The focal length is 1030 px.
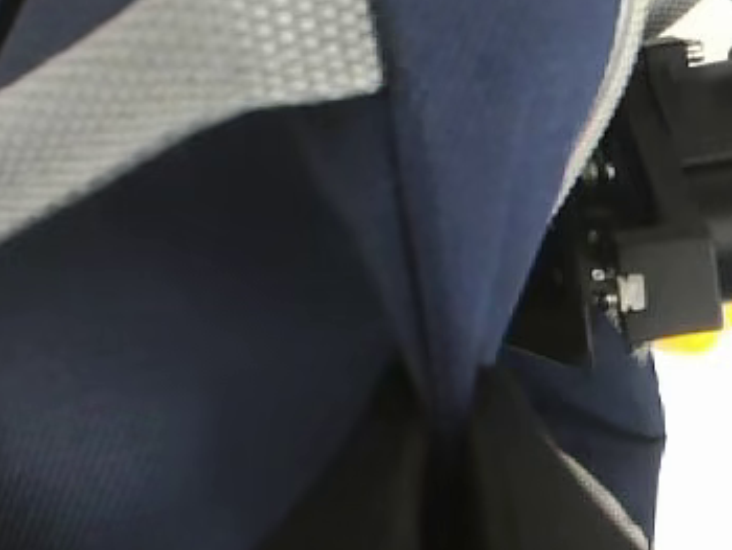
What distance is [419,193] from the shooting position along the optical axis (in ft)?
0.339

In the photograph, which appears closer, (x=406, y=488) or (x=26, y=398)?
(x=406, y=488)

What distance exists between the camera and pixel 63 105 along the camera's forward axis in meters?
0.110

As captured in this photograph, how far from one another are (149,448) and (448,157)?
0.199 ft

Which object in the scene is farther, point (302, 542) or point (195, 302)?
point (195, 302)

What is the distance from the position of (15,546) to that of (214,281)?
4.3 cm

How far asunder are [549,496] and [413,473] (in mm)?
12

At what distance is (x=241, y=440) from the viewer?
0.450 ft

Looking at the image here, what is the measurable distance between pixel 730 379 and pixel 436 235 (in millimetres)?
377

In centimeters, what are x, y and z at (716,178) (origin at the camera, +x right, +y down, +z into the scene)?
(7.9, -2.2, 22.8)

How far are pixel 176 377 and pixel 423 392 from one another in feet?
0.139

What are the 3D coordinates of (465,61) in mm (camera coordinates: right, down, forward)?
(10, -22, 103)

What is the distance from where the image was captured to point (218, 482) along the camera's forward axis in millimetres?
138

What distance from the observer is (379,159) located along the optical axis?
10.4 cm

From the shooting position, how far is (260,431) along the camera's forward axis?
137 mm

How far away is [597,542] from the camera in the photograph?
8.2 centimetres

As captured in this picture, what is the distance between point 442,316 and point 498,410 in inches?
0.45

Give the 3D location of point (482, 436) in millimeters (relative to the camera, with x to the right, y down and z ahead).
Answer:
(11, 16, 100)

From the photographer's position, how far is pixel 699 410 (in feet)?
1.437

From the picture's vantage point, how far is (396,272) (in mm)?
105
